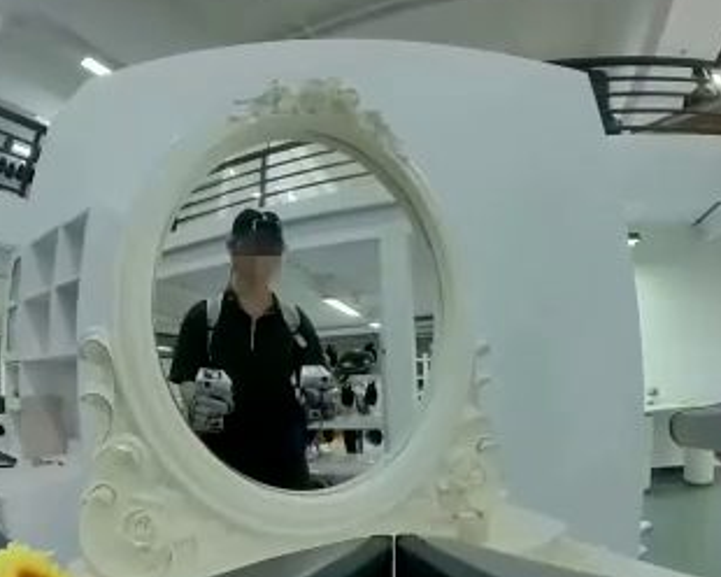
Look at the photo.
Q1. What's the distance to point (277, 499) from the camera position? In cm, please.
A1. 39.8

Q2. Point (426, 433) or point (438, 50): which one is farther away from the camera?
A2. point (438, 50)

Q3. How far away from the viewer does point (447, 496) sit? In cm, please.
A3. 50.0

Q4. Need the farther of point (687, 208) and point (166, 426) from the camera.
A4. point (687, 208)

